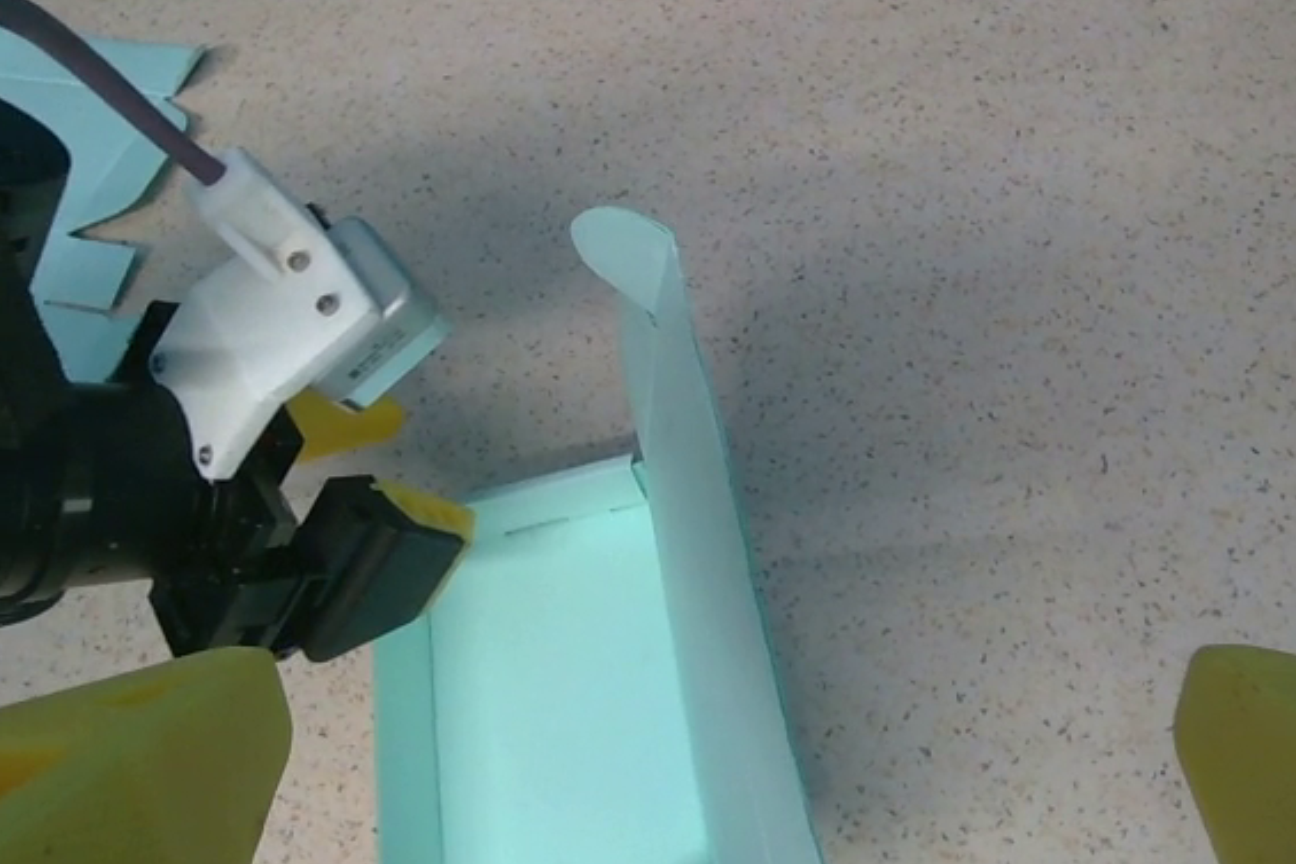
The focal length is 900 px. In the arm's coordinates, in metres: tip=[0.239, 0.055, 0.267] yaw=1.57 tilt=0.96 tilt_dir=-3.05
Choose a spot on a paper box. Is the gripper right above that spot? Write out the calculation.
Paper box: pixel (583, 741)
Where the gripper would land: (823, 796)
Error right in the image: about -0.089 m
Error up in the image: about 0.020 m
Image right, in the arm's axes = (cos(yaw), sin(yaw)) = (cos(1.57), sin(1.57)) = (0.001, 1.000)
Image up, in the arm's axes = (-sin(yaw), cos(yaw)) = (-1.000, 0.001)
Move = error right * image right + error up * image up = -0.089 * (0.001, 1.000) + 0.020 * (-1.000, 0.001) = (-0.020, -0.089) m
Goal = tip + move = (0.239, 0.055) + (-0.020, -0.089) = (0.219, -0.034) m
Distance to move = sqrt((-0.020)^2 + (-0.089)^2) = 0.091 m
Lined up (within 0.02 m)? 0.091 >= 0.02, so no
